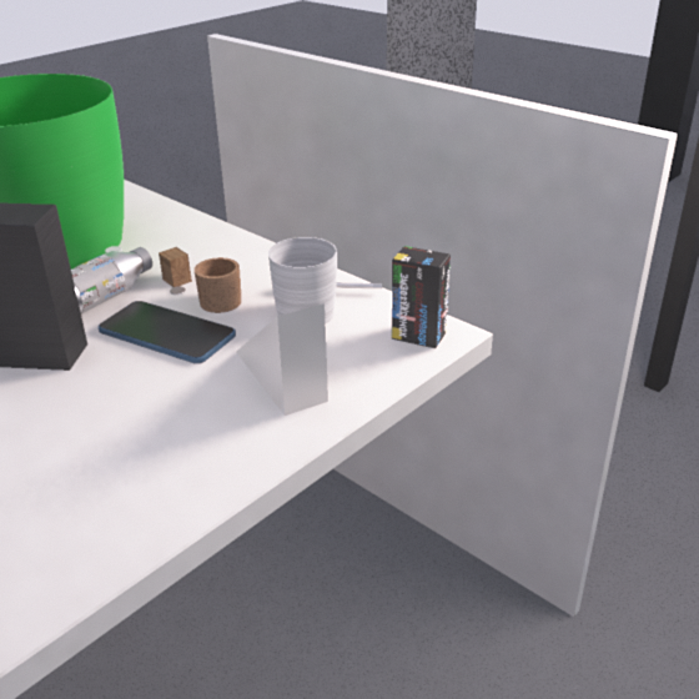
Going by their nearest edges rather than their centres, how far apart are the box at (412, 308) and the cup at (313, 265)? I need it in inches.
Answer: 3
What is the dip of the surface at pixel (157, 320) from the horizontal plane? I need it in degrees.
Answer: 0
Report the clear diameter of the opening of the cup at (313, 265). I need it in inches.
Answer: 3
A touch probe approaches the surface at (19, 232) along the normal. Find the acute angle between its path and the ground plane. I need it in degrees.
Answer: 1
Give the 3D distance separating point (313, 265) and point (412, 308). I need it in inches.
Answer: 6
